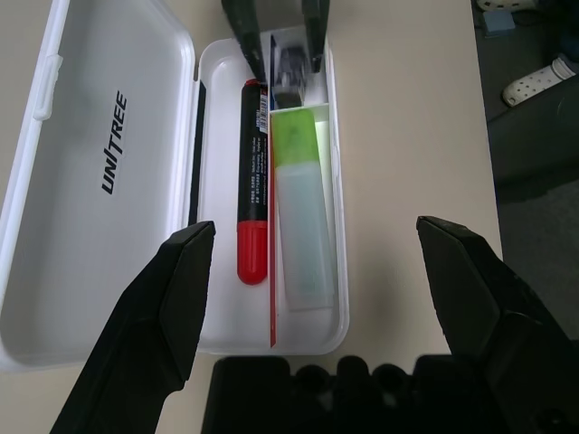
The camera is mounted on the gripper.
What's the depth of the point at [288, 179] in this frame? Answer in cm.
Approximately 19.6 centimeters

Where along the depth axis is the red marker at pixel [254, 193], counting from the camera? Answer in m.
Approximately 0.195 meters

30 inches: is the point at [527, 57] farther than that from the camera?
Yes

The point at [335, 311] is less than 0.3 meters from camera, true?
Yes

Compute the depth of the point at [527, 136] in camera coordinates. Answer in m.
Approximately 0.346 meters

